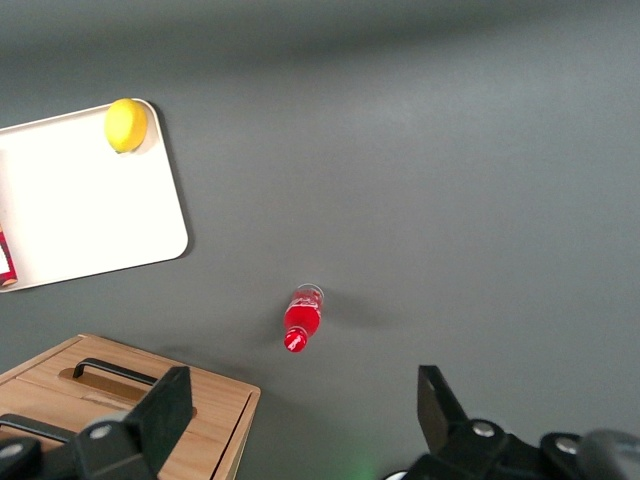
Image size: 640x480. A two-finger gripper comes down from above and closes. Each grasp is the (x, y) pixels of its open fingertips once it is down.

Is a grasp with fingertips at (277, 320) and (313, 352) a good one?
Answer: Yes

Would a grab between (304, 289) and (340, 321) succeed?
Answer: No

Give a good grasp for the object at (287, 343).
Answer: [[278, 335], [316, 336]]

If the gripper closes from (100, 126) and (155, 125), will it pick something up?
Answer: Yes

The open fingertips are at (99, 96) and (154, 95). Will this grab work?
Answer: No

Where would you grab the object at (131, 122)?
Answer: [[103, 132], [153, 123]]

